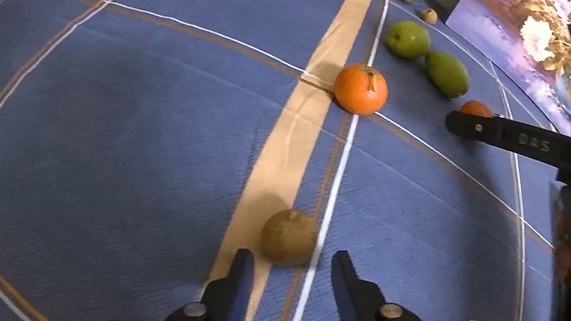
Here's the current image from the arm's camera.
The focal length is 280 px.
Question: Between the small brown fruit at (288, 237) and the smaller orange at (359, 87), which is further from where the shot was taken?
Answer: the smaller orange

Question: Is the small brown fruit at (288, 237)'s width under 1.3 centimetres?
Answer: nope

